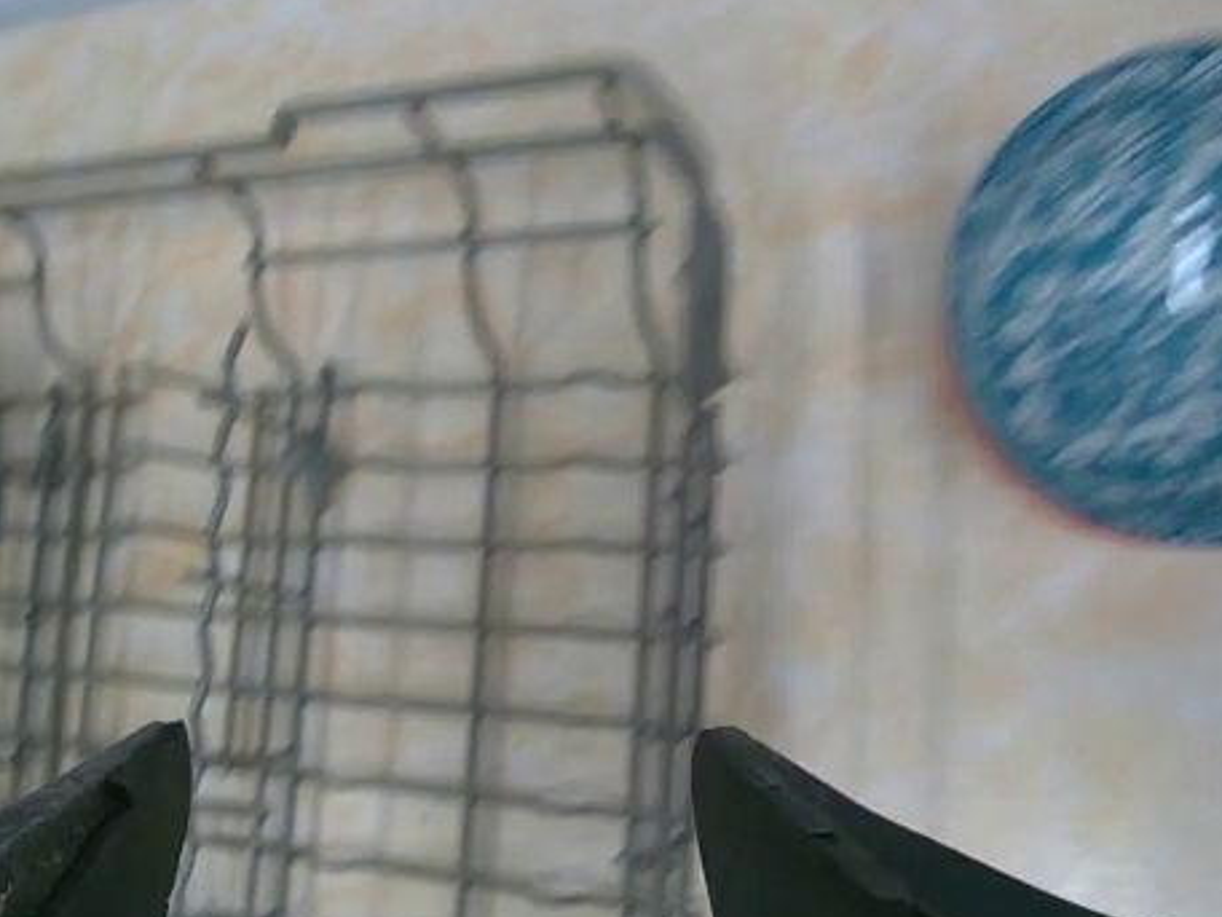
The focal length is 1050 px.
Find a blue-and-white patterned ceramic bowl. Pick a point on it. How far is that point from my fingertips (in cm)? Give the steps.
Where the fingertips would meet: pixel (442, 741), depth ≈ 14.9 cm
Blue-and-white patterned ceramic bowl: pixel (1140, 253), depth ≈ 27.8 cm
Forward = object depth - fingertip depth = 27.8 - 14.9 = 12.9 cm
Right of the fingertips ≈ 18.3 cm
Down from the fingertips ≈ -11.3 cm
Straight-line distance = sqrt(forward^2 + right^2 + down^2) = sqrt(12.9^2 + 18.3^2 + (-11.3)^2) = 25.1 cm
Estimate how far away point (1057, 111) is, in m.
0.257
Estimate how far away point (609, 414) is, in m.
0.365
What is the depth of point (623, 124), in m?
0.376
